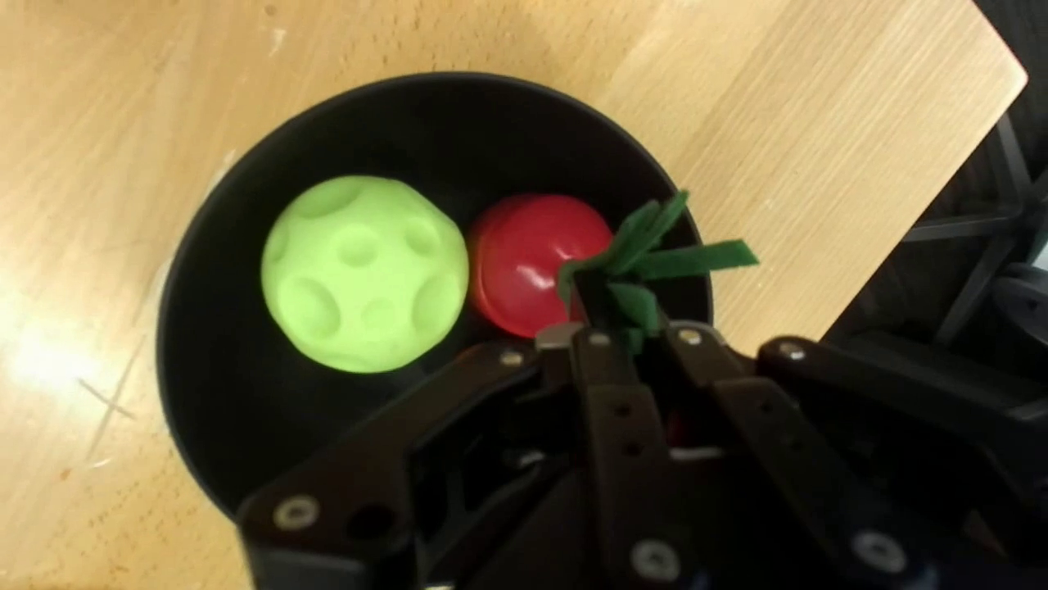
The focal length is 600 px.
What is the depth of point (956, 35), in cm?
26.0
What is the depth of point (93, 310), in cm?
21.8
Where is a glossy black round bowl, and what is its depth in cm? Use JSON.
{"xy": [478, 136], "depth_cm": 19.9}
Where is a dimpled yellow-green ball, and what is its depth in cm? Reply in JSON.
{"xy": [365, 260], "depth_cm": 17.2}
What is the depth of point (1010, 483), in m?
0.086
